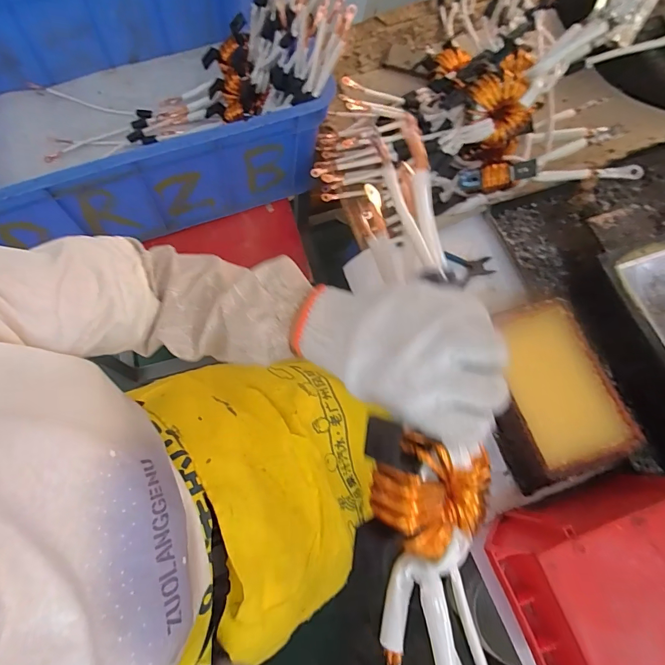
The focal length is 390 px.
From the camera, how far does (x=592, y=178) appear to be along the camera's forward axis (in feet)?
2.134

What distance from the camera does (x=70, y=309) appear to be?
0.253 m

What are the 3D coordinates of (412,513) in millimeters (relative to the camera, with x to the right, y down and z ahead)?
(45, 109, 247)

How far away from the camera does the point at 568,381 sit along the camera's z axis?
21.22 inches

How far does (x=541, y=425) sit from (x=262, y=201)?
0.554m

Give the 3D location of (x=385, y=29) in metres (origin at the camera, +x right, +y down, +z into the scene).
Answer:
(0.098, -0.610, 0.804)

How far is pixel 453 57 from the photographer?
71.5 centimetres

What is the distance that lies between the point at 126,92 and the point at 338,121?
43.9 cm

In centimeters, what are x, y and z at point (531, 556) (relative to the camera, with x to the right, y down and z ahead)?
(19.8, 22.8, 43.7)

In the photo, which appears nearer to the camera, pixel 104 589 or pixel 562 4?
pixel 104 589

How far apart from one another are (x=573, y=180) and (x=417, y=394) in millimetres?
578

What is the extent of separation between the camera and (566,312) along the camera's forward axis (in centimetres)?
56.7

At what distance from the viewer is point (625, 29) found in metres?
0.747

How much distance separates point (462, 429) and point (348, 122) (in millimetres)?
628

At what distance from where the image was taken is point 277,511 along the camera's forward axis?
43.6 centimetres

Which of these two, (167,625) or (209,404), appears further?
(209,404)

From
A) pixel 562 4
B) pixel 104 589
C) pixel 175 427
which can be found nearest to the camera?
pixel 104 589

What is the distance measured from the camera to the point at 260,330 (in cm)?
29.8

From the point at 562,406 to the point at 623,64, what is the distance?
1.966ft

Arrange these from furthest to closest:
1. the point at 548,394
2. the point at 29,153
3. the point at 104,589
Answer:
the point at 29,153, the point at 548,394, the point at 104,589

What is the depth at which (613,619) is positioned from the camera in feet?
1.355

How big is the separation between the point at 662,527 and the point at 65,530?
1.782 feet

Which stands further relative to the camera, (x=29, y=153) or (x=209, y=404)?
(x=29, y=153)
